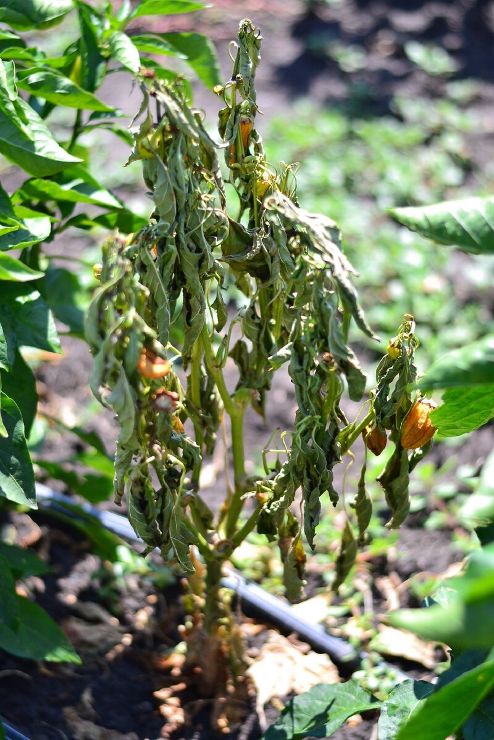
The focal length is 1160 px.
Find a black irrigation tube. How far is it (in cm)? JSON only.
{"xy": [234, 584], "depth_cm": 101.3}
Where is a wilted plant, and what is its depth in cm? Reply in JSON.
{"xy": [268, 341], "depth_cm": 81.9}
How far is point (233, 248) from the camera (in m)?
0.77
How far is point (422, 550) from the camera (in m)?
1.09
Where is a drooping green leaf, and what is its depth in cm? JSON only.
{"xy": [58, 89], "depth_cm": 82.9}
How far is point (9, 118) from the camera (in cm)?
79.1
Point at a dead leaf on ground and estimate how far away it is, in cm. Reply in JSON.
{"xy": [286, 670], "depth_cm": 94.8}
